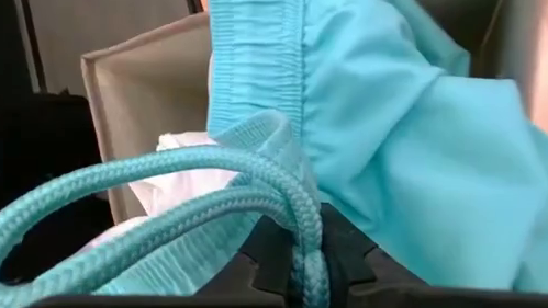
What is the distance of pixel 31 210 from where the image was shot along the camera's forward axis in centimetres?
8.1

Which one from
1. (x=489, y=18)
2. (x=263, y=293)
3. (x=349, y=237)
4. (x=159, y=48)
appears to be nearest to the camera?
(x=263, y=293)

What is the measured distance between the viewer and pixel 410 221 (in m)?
0.15

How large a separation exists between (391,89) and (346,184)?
0.149 feet

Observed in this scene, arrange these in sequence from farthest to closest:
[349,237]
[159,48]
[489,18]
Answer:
[489,18]
[159,48]
[349,237]

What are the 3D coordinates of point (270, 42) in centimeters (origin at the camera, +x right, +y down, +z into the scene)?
(-0.2, -4.8, 15.4)

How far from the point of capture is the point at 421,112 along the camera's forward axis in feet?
0.52

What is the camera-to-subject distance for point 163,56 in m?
0.28

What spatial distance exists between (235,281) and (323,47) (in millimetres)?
120

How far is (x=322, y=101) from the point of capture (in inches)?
6.06

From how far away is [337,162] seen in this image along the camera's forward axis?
149 mm

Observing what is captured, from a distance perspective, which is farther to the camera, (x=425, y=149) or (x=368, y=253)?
(x=425, y=149)

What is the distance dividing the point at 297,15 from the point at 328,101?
39 millimetres

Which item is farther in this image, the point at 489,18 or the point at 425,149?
the point at 489,18

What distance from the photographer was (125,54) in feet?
0.91

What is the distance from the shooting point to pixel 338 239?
0.08 metres

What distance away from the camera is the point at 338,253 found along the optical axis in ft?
0.24

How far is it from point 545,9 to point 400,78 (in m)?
0.26

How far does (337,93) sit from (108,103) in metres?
0.22

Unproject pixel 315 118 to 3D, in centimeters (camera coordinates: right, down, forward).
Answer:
(1.8, -1.5, 15.4)

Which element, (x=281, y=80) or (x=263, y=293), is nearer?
(x=263, y=293)

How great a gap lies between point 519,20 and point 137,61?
0.34m

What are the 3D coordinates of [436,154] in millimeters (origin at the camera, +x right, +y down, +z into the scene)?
(68, 0, 153)
